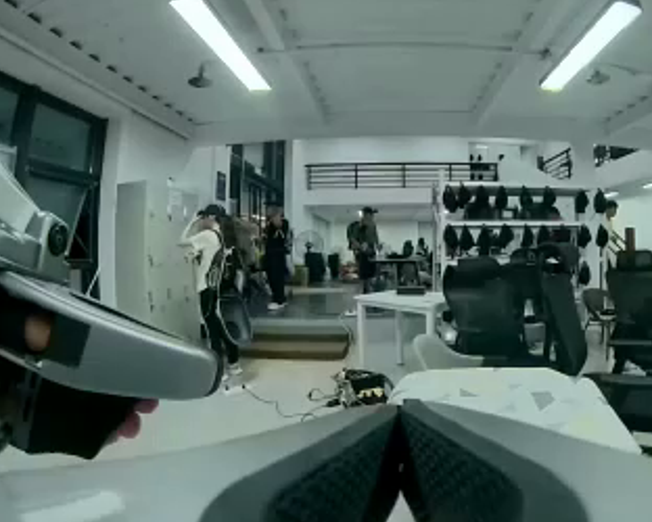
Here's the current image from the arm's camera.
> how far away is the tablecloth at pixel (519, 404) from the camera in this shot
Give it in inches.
28.3 in.
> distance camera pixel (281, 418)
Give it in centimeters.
214.8 cm.
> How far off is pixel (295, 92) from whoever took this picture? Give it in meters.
3.300 m.
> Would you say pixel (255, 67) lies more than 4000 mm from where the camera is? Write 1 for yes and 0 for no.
0
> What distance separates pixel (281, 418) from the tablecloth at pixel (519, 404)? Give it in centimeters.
180.8 cm.
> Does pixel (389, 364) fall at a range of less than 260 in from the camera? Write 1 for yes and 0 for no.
1
